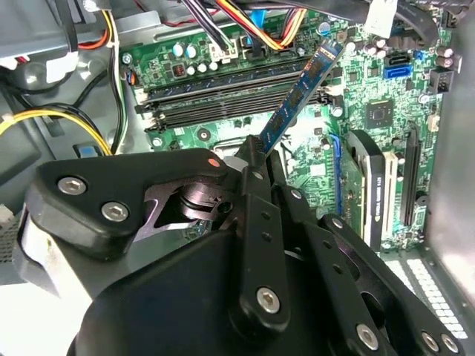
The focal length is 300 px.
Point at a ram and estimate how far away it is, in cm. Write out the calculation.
Pixel: (300, 93)
Opposite edges: (263, 143), (336, 42)
Apparent size = sqrt((336 - 263)^2 + (143 - 42)^2) = 125 px
Physical size: about 6.2 cm
Depth = focal length * physical size / apparent size = 300 * 6.2 / 125 = 14.9 cm
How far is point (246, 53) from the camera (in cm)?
21.0
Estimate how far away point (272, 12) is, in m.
0.207
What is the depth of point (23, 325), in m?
0.176
